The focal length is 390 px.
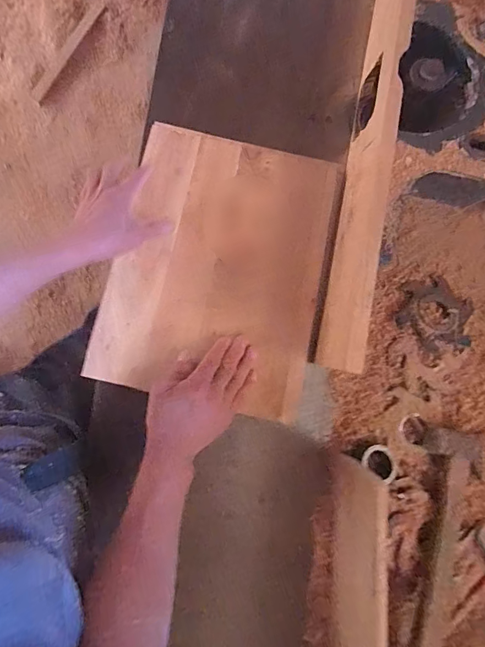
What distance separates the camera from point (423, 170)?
48.4 cm

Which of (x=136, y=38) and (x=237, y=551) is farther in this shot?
(x=136, y=38)

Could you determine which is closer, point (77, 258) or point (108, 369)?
point (77, 258)

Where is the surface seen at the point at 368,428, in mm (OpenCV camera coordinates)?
(164, 129, 574)

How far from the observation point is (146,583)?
0.39 m

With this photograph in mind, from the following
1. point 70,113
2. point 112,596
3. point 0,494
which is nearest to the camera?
point 0,494

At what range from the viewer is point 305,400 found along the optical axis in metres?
0.58

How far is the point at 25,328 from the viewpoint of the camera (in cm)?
126.9

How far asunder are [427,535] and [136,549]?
379mm

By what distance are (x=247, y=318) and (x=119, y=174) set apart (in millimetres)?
261

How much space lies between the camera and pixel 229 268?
55.7 centimetres

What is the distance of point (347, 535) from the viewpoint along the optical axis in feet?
1.61

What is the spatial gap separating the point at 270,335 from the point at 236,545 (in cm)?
27.8

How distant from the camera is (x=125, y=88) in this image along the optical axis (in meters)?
1.35

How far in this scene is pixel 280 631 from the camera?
1.868 ft

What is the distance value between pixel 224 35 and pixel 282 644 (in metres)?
0.87

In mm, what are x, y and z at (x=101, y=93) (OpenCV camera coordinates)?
(-531, -867, 1283)

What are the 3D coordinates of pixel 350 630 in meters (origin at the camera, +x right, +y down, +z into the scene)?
(0.109, 0.308, 0.486)

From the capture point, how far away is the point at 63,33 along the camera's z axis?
4.311 ft

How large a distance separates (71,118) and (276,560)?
1.46m

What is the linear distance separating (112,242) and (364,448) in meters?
0.42

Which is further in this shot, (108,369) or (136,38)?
(136,38)

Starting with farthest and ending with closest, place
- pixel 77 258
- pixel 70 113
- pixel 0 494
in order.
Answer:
pixel 70 113 > pixel 77 258 > pixel 0 494
